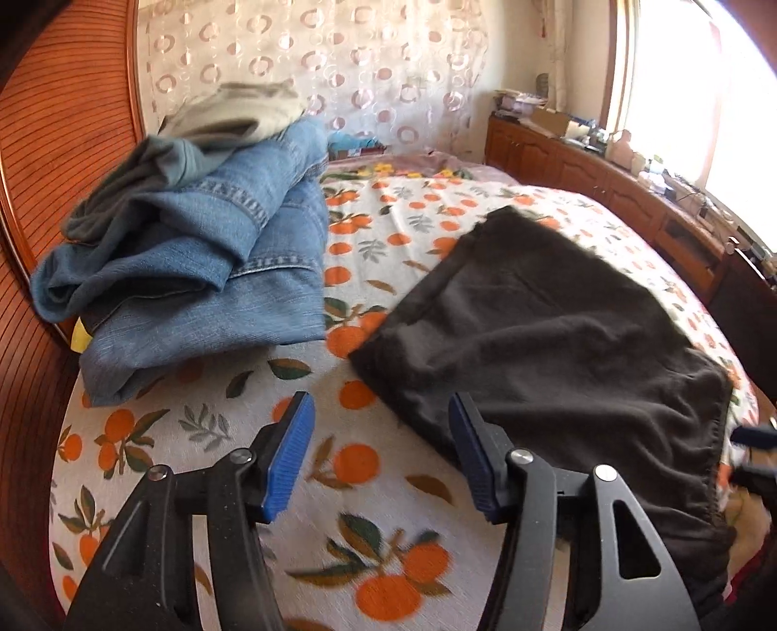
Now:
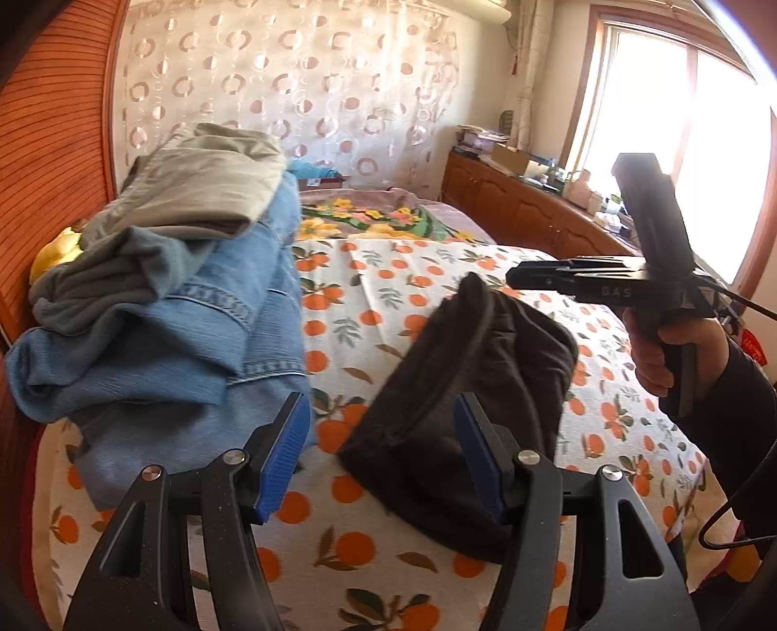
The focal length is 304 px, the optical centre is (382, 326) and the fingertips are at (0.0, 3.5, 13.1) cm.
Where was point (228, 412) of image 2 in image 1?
[230, 298]
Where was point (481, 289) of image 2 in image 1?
[516, 218]
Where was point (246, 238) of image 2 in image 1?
[261, 150]
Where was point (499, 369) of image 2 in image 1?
[532, 286]
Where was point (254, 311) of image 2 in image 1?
[265, 208]
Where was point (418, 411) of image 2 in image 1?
[442, 316]
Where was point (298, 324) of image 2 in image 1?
[319, 238]
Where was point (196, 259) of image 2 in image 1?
[209, 160]
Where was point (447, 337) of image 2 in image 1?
[477, 253]
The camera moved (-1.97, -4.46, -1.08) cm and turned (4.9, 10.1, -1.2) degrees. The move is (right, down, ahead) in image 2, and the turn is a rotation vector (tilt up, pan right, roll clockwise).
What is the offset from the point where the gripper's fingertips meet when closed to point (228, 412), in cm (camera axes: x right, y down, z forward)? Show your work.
Match in image 1: (230, 298)
Lens distortion: too large to triangulate
Depth ≈ 12.5 cm
Right of the camera ≈ -7.2 cm
Down from the camera ≈ 4.0 cm
From the fingertips = (right, down, depth) - fingertips = (-7.2, 4.0, 12.5) - (0.0, 3.5, 13.1) = (-7.2, 0.5, -0.6) cm
Between the fingers? no
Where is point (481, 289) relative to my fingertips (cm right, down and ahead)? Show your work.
Match in image 1: (516, 218)
Lens distortion: too large to triangulate
Depth ≈ 25.8 cm
Right of the camera ≈ 8.8 cm
Down from the camera ≈ -3.4 cm
From the fingertips = (right, down, depth) - fingertips = (8.8, -3.4, 25.8) - (0.0, 3.5, 13.1) = (8.8, -6.9, 12.7) cm
Between the fingers? no
